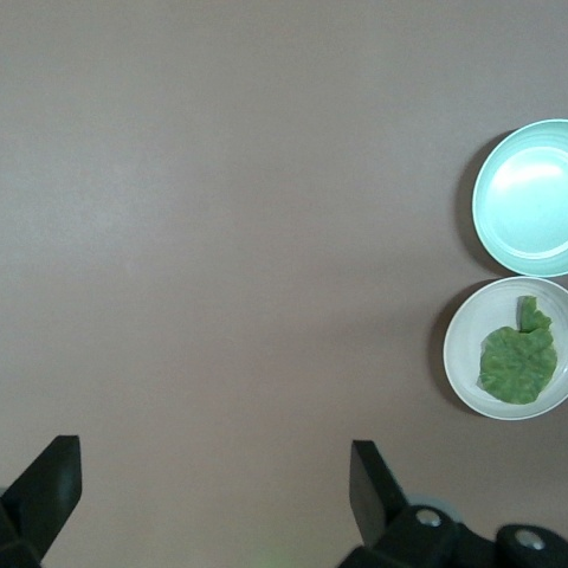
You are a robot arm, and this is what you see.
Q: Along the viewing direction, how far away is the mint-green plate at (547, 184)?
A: Approx. 59.5 cm
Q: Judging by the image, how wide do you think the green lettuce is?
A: Approx. 12.5 cm
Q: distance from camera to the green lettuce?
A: Approx. 62.2 cm
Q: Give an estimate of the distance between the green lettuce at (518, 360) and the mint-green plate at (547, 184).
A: Approx. 23.7 cm
